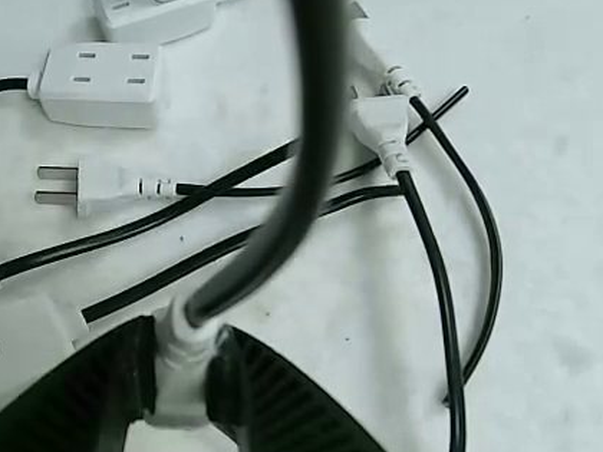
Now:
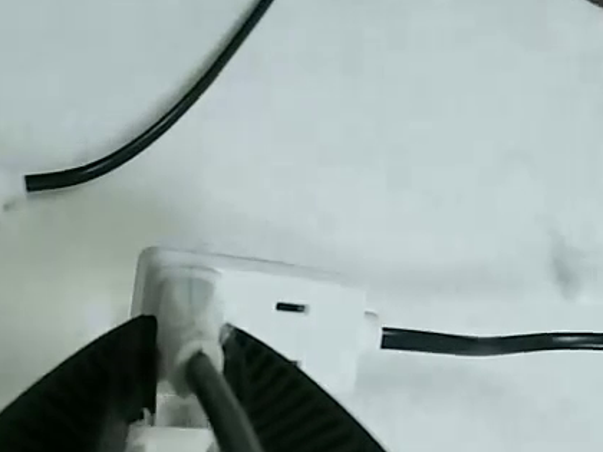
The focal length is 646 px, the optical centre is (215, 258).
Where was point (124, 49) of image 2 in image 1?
out of view
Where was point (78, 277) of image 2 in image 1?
[276, 42]
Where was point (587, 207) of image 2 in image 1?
out of view
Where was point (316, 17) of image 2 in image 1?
out of view
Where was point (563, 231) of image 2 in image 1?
out of view
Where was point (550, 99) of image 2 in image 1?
out of view
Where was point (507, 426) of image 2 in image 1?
out of view
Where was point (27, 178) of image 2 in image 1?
out of view
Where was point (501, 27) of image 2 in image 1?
out of view
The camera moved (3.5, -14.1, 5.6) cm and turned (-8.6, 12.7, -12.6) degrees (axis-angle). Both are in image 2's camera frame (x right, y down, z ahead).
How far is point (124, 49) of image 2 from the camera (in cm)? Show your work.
Match in image 1: out of view, so can't triangulate
Estimated depth: about 23.6 cm
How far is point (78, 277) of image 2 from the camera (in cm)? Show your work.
Match in image 1: (276, 42)
Lens distortion: small
With the camera's turn undone = (276, 42) rotated by (8.6, -12.7, 12.6) degrees = (192, -67)
Shift in y = -67 - 277 = -344 px
Pixels from centre = -67 - 258 = -325 px
Depth = (focal length * move down - pixels from centre * move ahead) / shift = (646 * (-14.1) - (-325) * 5.6) / (-344) = (-9108.6 - (-1820)) / (-344) = -7288.6 / (-344) = 21.2 cm
